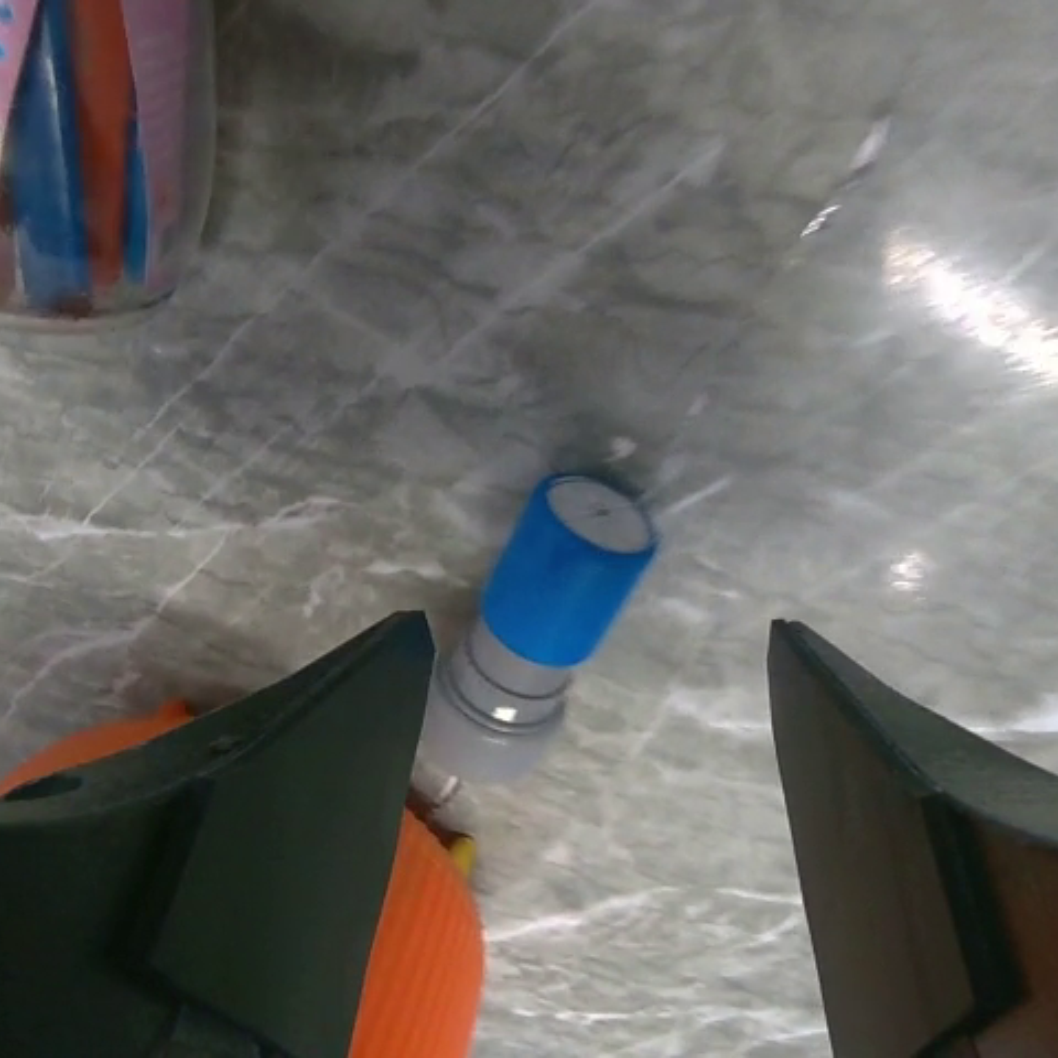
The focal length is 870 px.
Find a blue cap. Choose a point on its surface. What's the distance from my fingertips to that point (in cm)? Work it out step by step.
Where the fingertips would meet: pixel (597, 637), depth ~ 14.9 cm
Blue cap: pixel (583, 545), depth ~ 16.0 cm
Forward = object depth - fingertip depth = 16.0 - 14.9 = 1.1 cm
Right of the fingertips ~ -0.3 cm
Down from the fingertips ~ -1.6 cm
Total distance = sqrt(forward**2 + right**2 + down**2) = sqrt(1.1**2 + (-0.3)**2 + (-1.6)**2) = 2.0 cm
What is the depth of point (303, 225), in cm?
15.9
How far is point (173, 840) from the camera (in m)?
0.07
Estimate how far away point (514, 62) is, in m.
0.14
